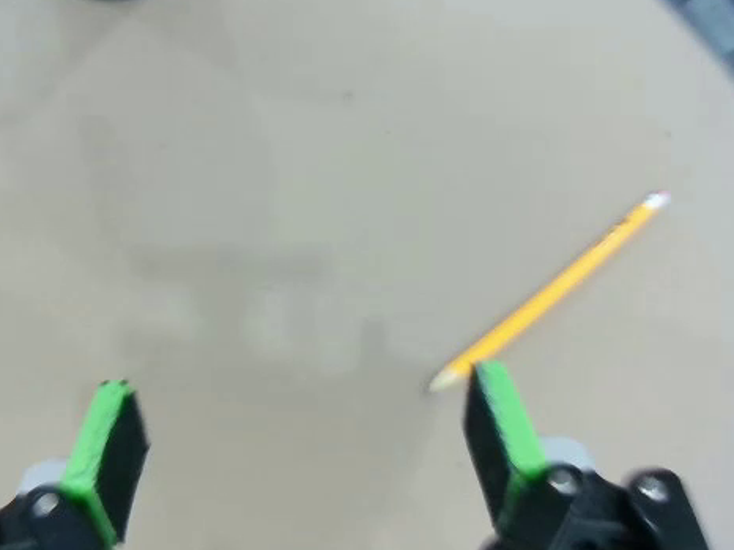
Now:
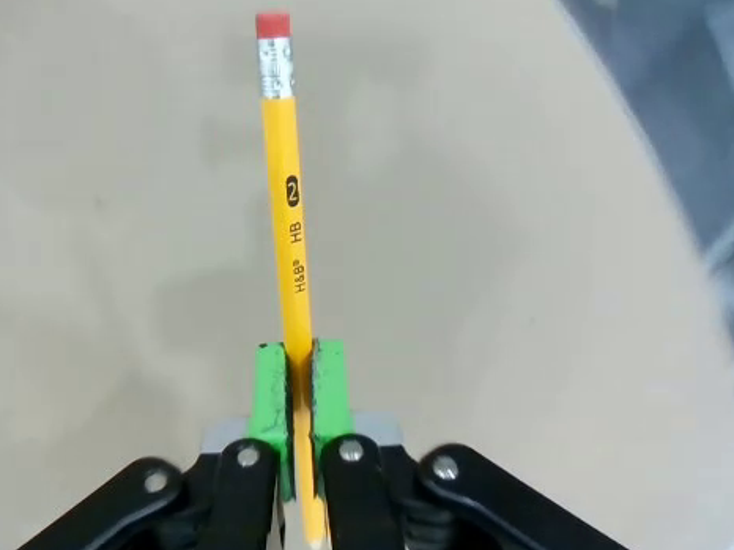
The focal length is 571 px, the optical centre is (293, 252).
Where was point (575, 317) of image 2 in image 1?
[683, 127]
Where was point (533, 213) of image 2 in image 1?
[627, 56]
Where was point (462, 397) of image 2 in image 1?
[644, 204]
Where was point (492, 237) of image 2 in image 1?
[612, 75]
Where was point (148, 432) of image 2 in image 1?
[432, 302]
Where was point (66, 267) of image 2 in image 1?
[325, 155]
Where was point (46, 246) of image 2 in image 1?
[301, 141]
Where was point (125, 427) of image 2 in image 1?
[409, 305]
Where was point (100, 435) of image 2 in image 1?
[387, 323]
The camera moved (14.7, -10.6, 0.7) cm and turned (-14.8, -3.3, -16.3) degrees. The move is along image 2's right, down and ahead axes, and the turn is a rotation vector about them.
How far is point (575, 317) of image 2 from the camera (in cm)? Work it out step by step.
Match in image 1: (683, 127)
Lens distortion: too large to triangulate
Depth: about 25.2 cm
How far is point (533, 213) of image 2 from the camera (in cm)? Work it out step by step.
Match in image 1: (627, 56)
Lens distortion: too large to triangulate
Depth: about 24.0 cm
